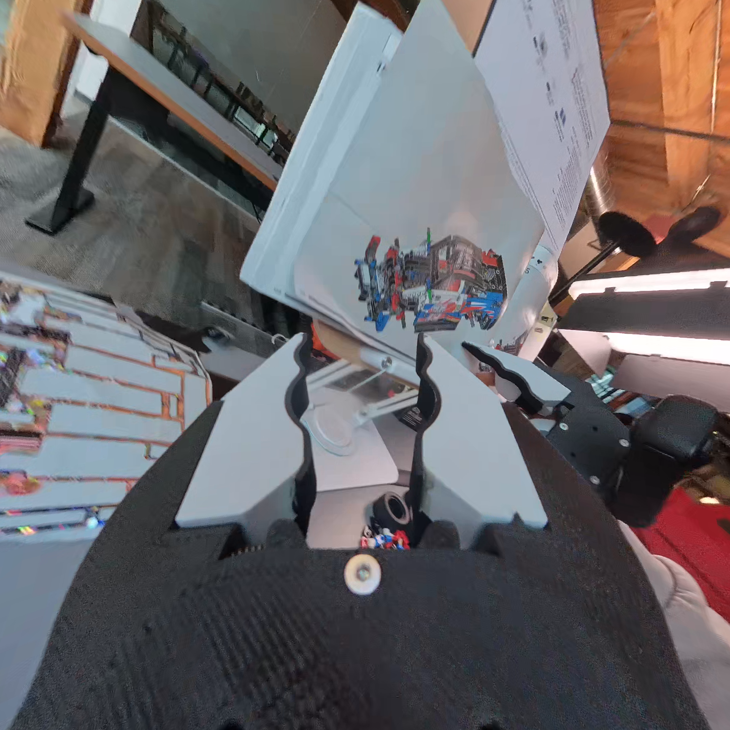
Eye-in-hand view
Between the surface at column 324, row 547 and the bright rectangular studio light panel at column 651, row 316, the object deeper in the scene is the bright rectangular studio light panel at column 651, row 316.
Out of the surface at column 16, row 187 and the large white printed sheet at column 553, row 99, closest to the camera is the large white printed sheet at column 553, row 99.
Looking at the surface at column 53, row 82 and the surface at column 188, row 507, the camera sits closer to the surface at column 188, row 507.
The surface at column 340, row 201 has a depth from the camera of 193 millimetres.
From the lens, the surface at column 13, row 217 is about 1183 millimetres away.
